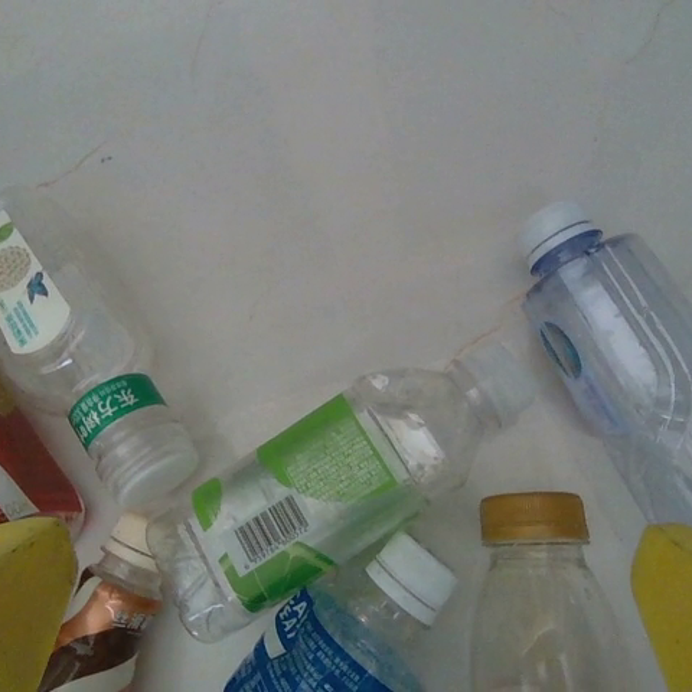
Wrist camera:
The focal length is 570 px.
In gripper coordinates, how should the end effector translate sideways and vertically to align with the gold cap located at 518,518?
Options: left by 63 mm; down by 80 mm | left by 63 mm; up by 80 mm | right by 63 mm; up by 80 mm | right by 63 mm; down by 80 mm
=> right by 63 mm; down by 80 mm
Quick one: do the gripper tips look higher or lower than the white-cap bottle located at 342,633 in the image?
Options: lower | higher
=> higher
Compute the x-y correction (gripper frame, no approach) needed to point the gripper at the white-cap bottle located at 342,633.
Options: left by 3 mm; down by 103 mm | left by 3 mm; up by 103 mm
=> left by 3 mm; down by 103 mm
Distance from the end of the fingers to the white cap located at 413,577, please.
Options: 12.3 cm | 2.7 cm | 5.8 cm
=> 12.3 cm
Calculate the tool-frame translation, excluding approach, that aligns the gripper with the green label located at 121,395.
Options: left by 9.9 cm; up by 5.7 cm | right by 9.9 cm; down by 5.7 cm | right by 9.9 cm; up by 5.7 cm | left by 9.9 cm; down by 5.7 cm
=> left by 9.9 cm; down by 5.7 cm
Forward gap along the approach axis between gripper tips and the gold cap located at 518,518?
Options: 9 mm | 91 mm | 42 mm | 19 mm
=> 91 mm
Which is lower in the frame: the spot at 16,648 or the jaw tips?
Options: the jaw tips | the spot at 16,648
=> the spot at 16,648
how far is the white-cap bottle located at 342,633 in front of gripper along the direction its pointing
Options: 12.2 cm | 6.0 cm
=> 6.0 cm
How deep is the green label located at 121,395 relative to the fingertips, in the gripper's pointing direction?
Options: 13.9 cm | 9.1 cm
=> 13.9 cm
